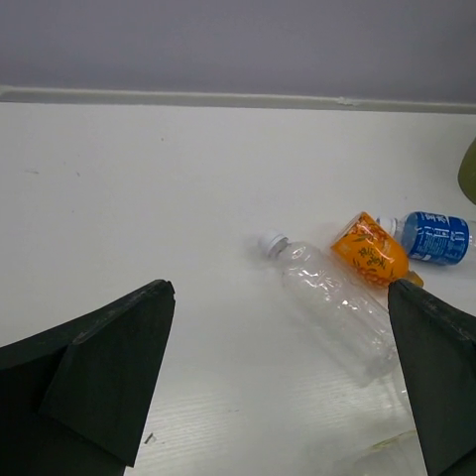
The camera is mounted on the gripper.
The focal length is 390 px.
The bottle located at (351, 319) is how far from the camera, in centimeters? About 42.2 cm from the camera.
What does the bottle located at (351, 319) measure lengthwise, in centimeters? around 20.9 cm
